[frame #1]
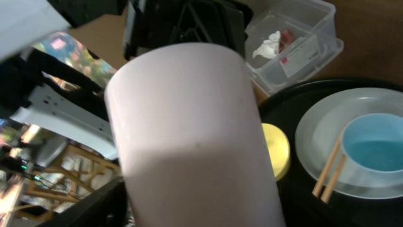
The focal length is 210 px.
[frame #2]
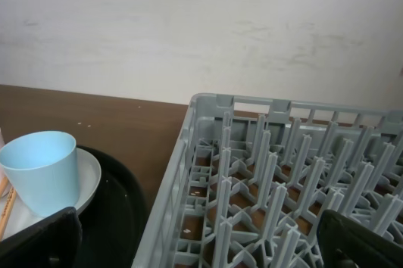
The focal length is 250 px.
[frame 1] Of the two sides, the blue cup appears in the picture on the right.
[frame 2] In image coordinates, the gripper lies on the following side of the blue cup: right.
